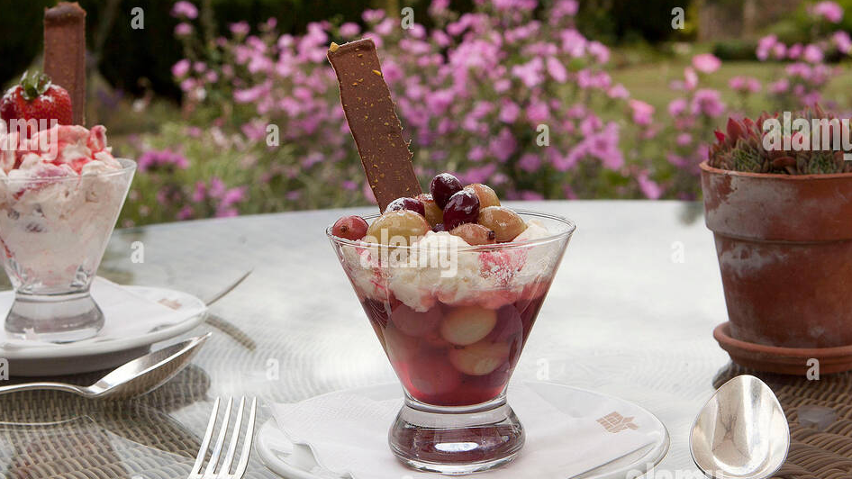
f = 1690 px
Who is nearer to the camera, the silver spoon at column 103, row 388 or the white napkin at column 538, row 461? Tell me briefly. The white napkin is in front.
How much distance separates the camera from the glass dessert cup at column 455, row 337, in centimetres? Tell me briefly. Somewhere near 71.1cm.
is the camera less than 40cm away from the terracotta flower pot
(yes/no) no
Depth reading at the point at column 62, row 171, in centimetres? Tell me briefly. Depth: 91.1cm.
